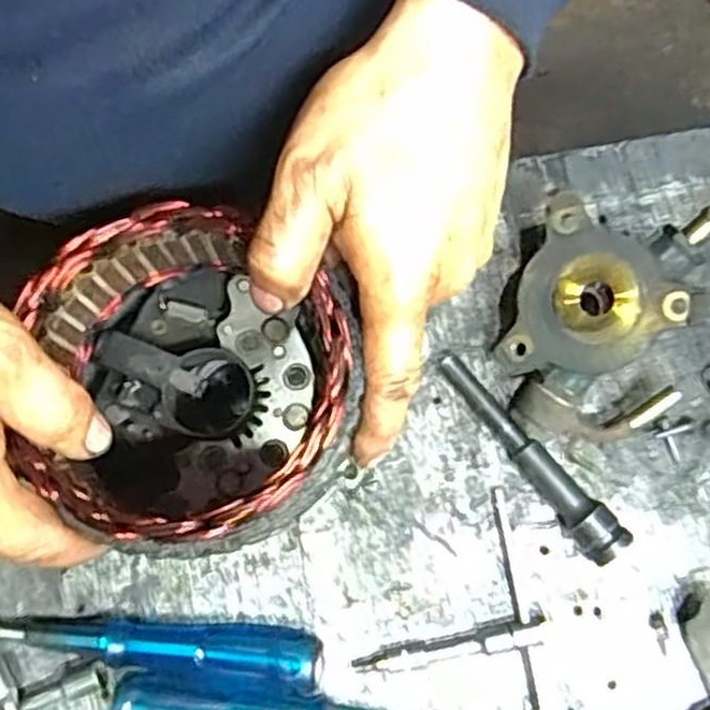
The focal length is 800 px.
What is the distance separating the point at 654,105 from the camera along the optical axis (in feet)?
4.59

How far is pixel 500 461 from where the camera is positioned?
1.375 feet

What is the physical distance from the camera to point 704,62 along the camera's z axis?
1343mm

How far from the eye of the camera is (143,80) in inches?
10.71

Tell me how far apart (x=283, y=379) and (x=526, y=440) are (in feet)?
0.43

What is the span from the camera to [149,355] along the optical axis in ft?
1.18

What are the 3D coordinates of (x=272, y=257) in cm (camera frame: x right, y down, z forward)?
(-2.8, -3.5, 27.8)

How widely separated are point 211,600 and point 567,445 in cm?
19.9

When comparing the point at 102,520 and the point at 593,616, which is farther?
the point at 593,616

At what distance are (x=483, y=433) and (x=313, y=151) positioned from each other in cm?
20.5

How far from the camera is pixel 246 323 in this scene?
0.37m

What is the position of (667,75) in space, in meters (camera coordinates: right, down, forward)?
(0.560, -0.501, 1.378)

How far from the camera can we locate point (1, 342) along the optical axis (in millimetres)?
263

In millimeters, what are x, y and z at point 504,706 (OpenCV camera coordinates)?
(74, 171, 400)

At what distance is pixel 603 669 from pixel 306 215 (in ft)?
0.91

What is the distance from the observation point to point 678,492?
410mm

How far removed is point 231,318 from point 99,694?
0.20 metres

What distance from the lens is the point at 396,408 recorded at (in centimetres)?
30.9

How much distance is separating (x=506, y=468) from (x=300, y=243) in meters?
0.20
